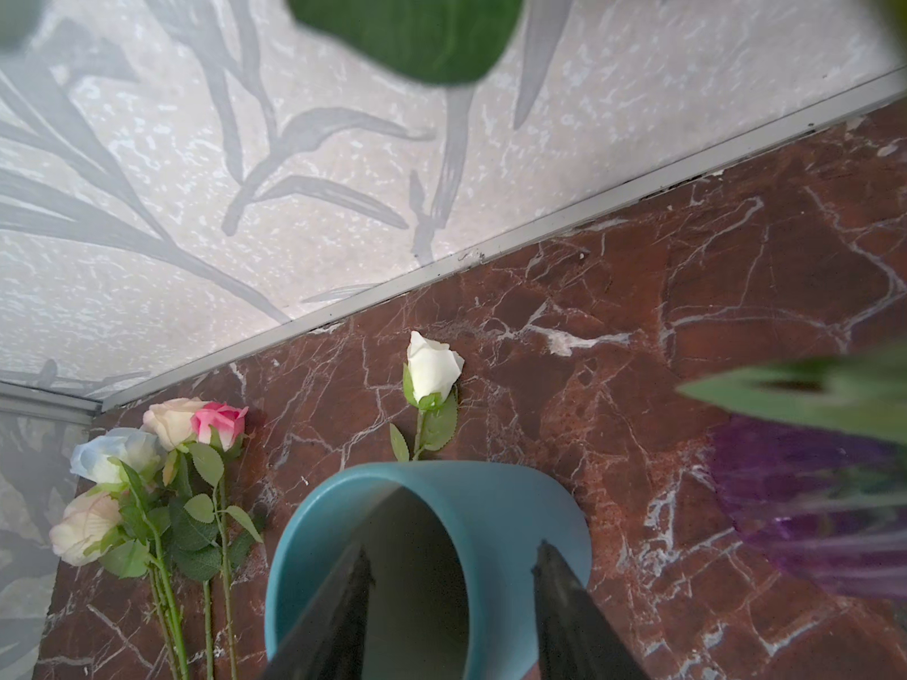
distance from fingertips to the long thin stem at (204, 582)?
42.2 cm
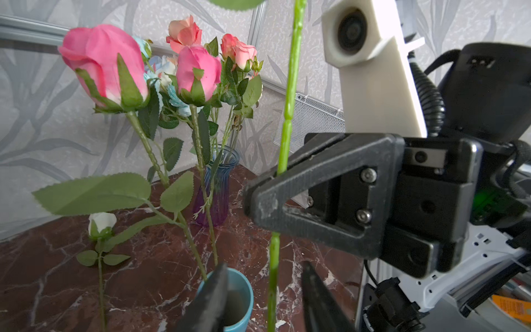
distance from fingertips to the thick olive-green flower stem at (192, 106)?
18.3 cm
